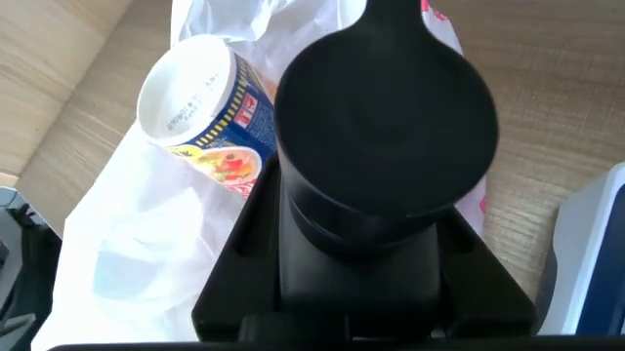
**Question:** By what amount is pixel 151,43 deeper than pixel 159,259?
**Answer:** 7.4 in

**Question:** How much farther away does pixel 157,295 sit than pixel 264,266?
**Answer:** 5.6 in

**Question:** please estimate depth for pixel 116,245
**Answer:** 8.0 in

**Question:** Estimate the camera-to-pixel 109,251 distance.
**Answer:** 7.8 in

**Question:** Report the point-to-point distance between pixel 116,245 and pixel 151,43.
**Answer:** 12.5 in

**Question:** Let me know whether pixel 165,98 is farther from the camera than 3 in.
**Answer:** yes

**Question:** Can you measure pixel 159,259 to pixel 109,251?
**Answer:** 1.5 in

